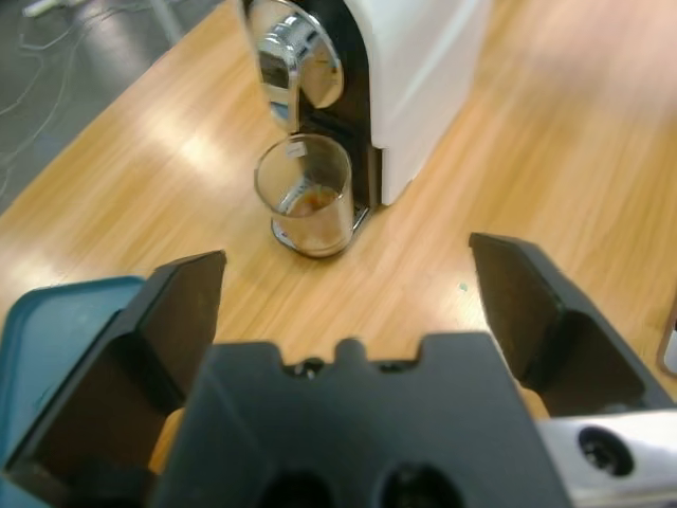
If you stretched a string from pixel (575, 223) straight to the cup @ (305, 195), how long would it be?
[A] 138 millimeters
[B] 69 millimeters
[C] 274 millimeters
[C] 274 millimeters
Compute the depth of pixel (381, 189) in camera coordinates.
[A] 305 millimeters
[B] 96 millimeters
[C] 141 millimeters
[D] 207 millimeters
[A] 305 millimeters
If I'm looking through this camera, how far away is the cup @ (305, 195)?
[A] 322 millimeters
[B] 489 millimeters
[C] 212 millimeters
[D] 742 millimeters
[A] 322 millimeters
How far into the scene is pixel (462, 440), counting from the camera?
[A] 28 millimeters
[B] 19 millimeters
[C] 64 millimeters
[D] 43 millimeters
[D] 43 millimeters
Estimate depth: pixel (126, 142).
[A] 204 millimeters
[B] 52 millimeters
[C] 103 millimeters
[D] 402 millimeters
[D] 402 millimeters
